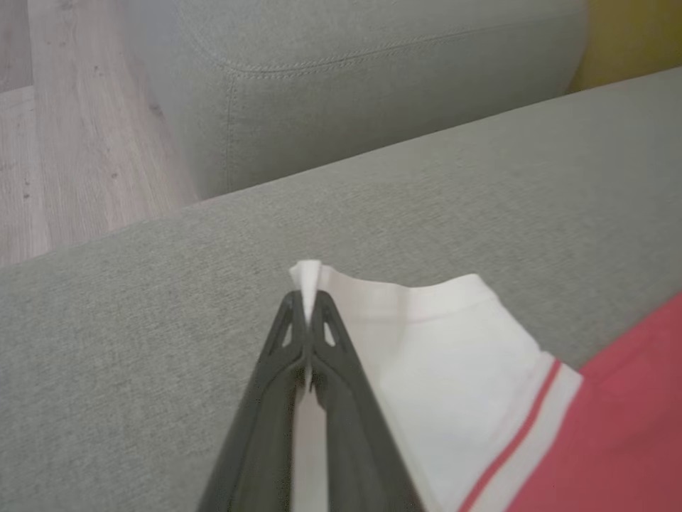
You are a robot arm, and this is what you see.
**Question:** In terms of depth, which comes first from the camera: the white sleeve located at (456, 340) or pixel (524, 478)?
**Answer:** Pixel (524, 478)

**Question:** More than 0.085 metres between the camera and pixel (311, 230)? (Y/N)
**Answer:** Y

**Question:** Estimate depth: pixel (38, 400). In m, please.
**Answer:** 0.132 metres

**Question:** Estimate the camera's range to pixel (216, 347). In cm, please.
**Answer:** 15.3 centimetres

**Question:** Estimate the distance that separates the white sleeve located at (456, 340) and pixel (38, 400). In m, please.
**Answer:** 0.185 metres

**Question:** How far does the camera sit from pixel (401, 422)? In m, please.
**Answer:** 0.140 metres

